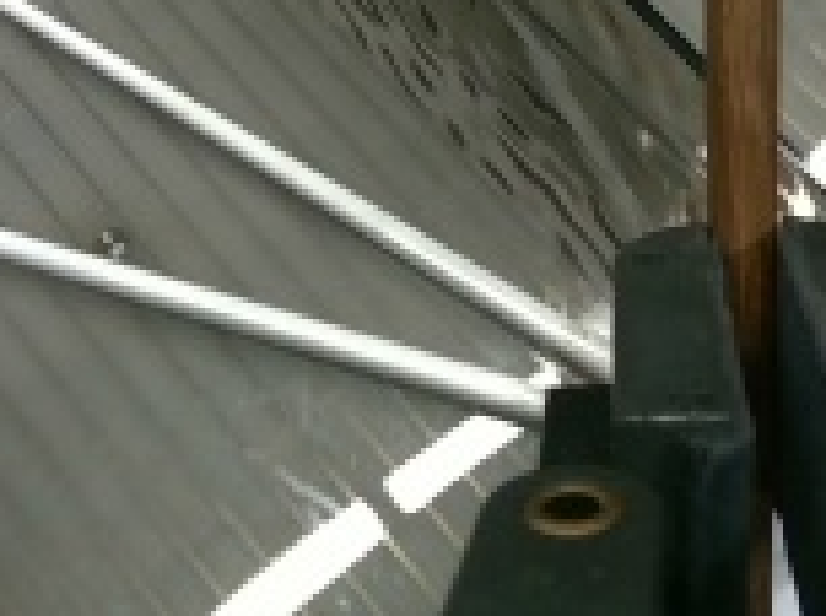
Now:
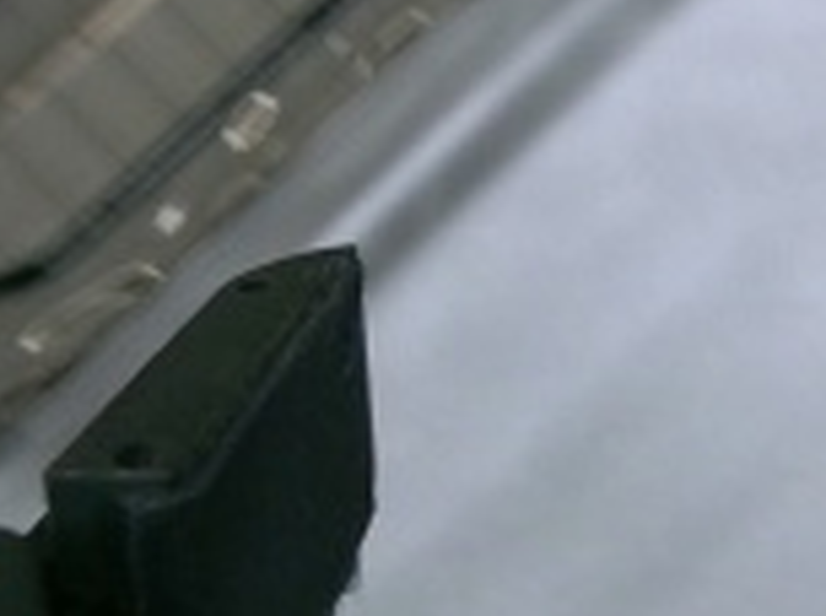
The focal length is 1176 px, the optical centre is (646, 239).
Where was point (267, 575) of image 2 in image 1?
on the gripper
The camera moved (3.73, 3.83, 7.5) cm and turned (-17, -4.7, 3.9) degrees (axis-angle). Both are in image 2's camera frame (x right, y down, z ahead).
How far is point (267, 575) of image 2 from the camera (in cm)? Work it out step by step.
Match in image 1: it moves with the camera, so can't triangulate
Depth ≈ 7.7 cm
